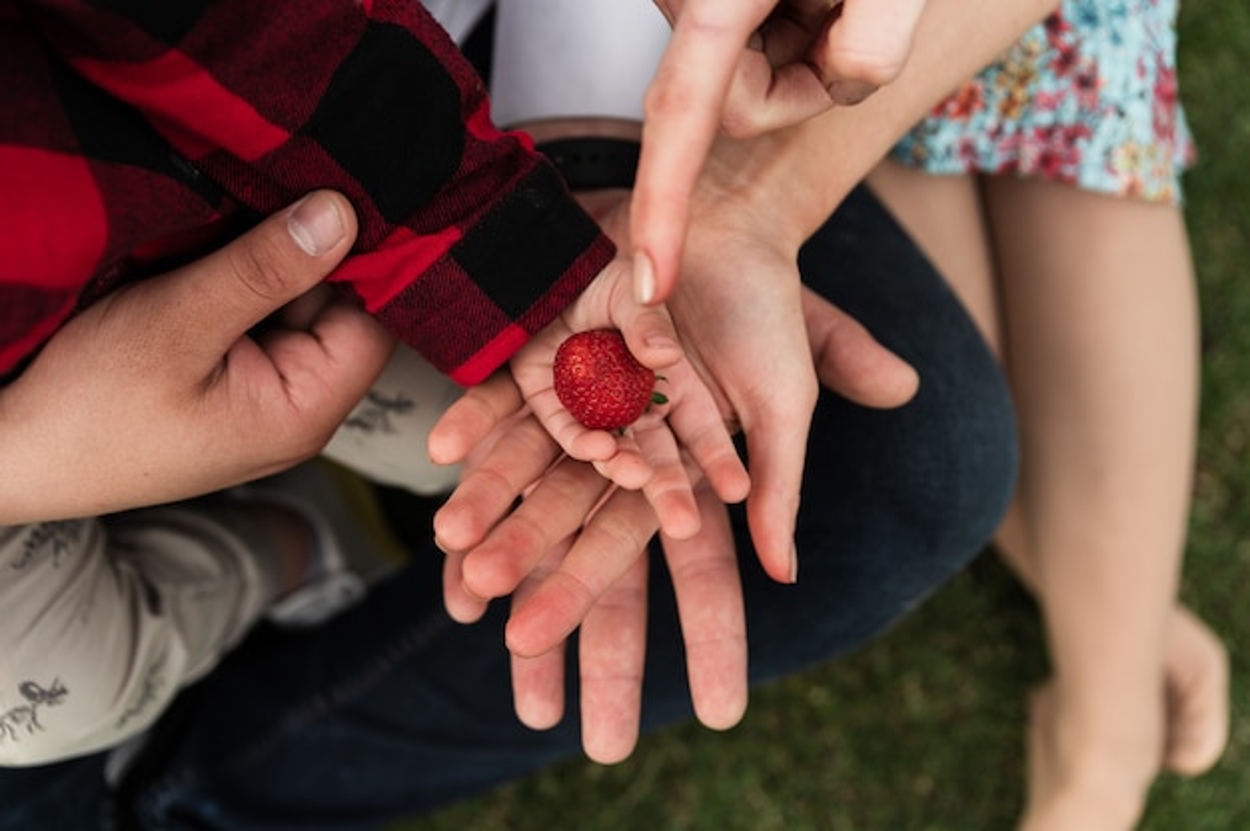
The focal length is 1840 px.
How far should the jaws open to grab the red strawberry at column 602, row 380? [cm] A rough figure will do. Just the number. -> 3
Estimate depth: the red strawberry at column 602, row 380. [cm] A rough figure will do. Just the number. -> 53
